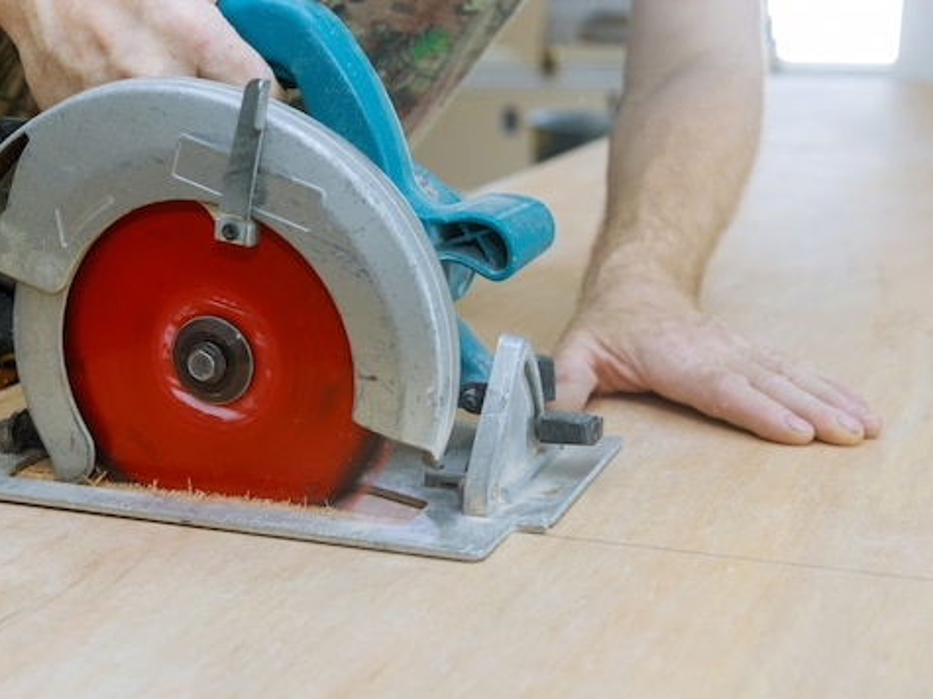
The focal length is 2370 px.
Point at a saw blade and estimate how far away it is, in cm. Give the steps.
Location: (211, 362)
Edge pixels: (89, 252), (348, 487)
Apparent span = √((348 - 89)² + (487 - 252)²) = 350 px
Real span ≈ 13.8 cm
Distance from the camera = focal length × real span / apparent span = 2370 × 13.8 / 350 = 93.4 cm
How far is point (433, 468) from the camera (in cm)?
95.1
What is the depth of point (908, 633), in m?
0.828
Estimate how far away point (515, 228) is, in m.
0.918
